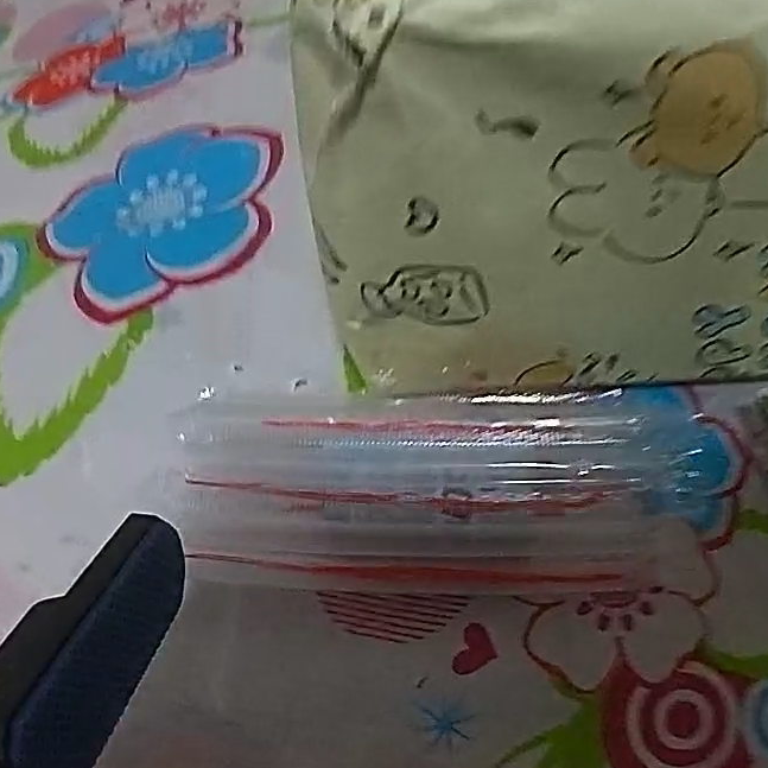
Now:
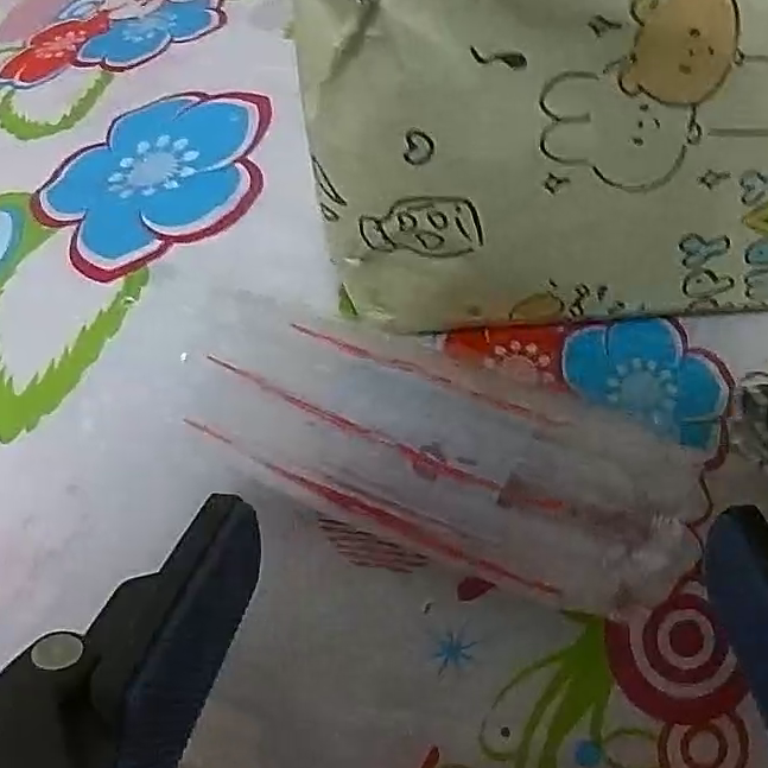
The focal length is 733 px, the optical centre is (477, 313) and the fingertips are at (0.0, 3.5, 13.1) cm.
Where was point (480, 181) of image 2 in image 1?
[486, 249]
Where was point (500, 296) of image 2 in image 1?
[507, 362]
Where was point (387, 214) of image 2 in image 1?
[389, 280]
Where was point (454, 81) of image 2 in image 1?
[460, 147]
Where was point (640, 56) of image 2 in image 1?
[659, 124]
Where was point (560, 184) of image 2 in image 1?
[572, 254]
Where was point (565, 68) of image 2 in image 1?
[579, 135]
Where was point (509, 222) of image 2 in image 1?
[517, 291]
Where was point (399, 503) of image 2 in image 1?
[395, 575]
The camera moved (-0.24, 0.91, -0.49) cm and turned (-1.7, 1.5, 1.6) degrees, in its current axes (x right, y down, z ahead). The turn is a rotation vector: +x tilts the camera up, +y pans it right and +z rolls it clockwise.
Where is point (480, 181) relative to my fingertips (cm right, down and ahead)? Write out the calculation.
Same point in image 1: (486, 249)
Lens distortion: small
Without the rotation = (486, 249) rotated by (1.7, -1.5, -1.6) degrees = (465, 227)
Parallax in y = 227 − 181 = 46 px
Pixels from centre = 227 − 313 = -86 px
Depth = (focal length × move down − pixels from centre × move ahead) / parallax = (733 × 0.91 − (-86) × (-0.49)) / 46 = (667.03 − 42.14) / 46 = 624.89 / 46 = 13.6 cm
Right of the camera = (x − centre x) × depth / focal length = (480 − 477) × 13.6 / 733 = 0.1 cm
Down from the camera = (y − centre y) × depth / focal length = (181 − 313) × 13.6 / 733 = -2.4 cm
From the fingertips = (right, down, depth) − fingertips = (0.1, -2.4, 13.6) − (0.0, 3.5, 13.1) = (0.1, -5.9, 0.5) cm
Between the fingers? no
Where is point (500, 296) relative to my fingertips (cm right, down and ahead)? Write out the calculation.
Same point in image 1: (507, 362)
Lens distortion: small
Without the rotation = (507, 362) rotated by (1.7, -1.5, -1.6) degrees = (489, 340)
Parallax in y = 340 − 296 = 44 px
Pixels from centre = 340 − 313 = 27 px
Depth = (focal length × move down − pixels from centre × move ahead) / parallax = (733 × 0.91 − 27 × (-0.49)) / 44 = (667.03 − (-13.23)) / 44 = 680.26 / 44 = 15.5 cm
Right of the camera = (x − centre x) × depth / focal length = (500 − 477) × 15.5 / 733 = 0.5 cm
Down from the camera = (y − centre y) × depth / focal length = (296 − 313) × 15.5 / 733 = -0.4 cm
From the fingertips = (right, down, depth) − fingertips = (0.5, -0.4, 15.5) − (0.0, 3.5, 13.1) = (0.5, -3.9, 2.4) cm
Between the fingers? no
